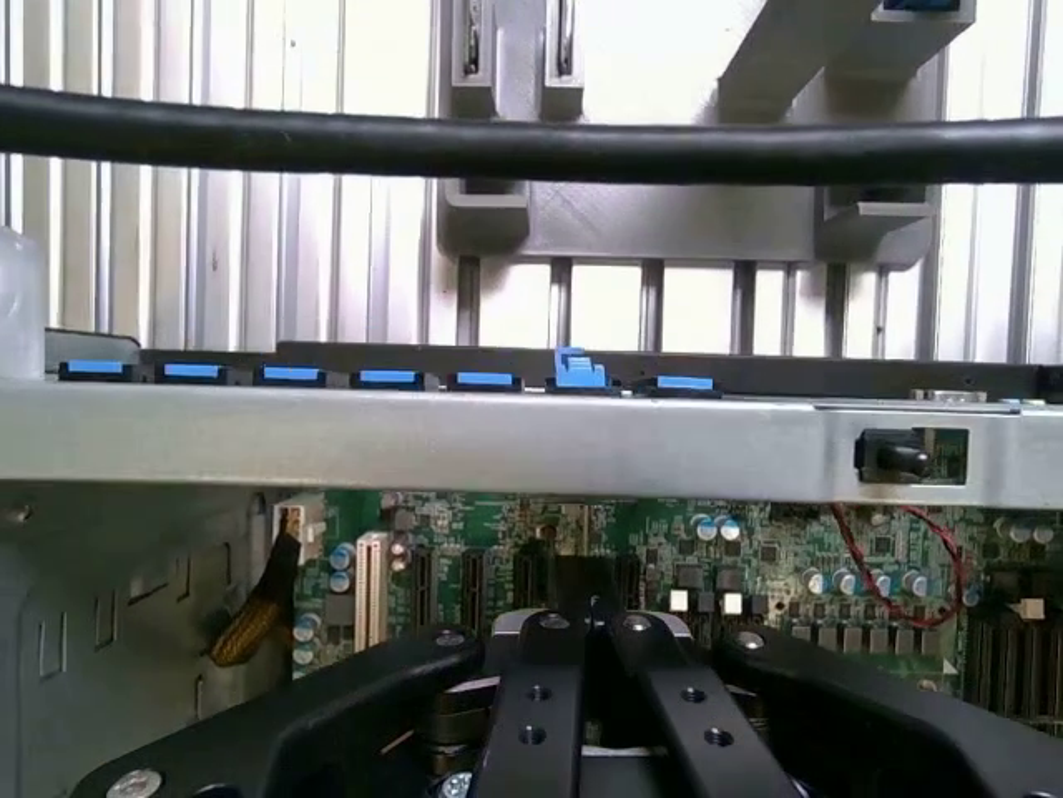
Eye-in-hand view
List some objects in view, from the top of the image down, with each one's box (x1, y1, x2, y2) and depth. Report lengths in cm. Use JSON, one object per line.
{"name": "gray plastic bracket", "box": [829, 0, 977, 83], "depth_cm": 24.8}
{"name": "gray plastic bracket", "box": [540, 0, 585, 121], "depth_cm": 25.1}
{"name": "gray plastic bracket", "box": [718, 0, 880, 121], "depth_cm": 22.4}
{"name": "gray plastic bracket", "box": [443, 0, 498, 118], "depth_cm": 24.9}
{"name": "gray plastic bracket", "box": [438, 180, 530, 254], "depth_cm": 24.8}
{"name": "gray plastic bracket", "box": [816, 191, 933, 268], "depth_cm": 26.7}
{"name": "blue plastic clip", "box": [555, 347, 610, 389], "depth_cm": 14.5}
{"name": "blue plastic clip", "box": [65, 359, 126, 376], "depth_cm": 13.5}
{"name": "blue plastic clip", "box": [163, 364, 223, 381], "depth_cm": 13.5}
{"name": "blue plastic clip", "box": [262, 366, 321, 382], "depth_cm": 13.5}
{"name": "blue plastic clip", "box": [359, 369, 419, 386], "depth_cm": 13.6}
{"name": "blue plastic clip", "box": [455, 372, 515, 387], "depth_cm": 13.4}
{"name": "blue plastic clip", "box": [656, 376, 714, 391], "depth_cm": 13.4}
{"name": "green circuit board", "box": [292, 490, 1058, 693], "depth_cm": 26.4}

